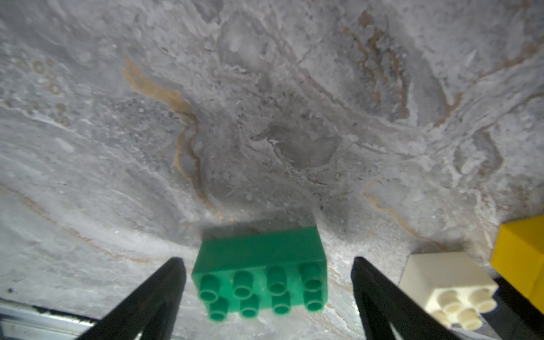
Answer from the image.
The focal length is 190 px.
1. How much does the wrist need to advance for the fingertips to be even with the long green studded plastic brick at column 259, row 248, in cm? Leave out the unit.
0.6
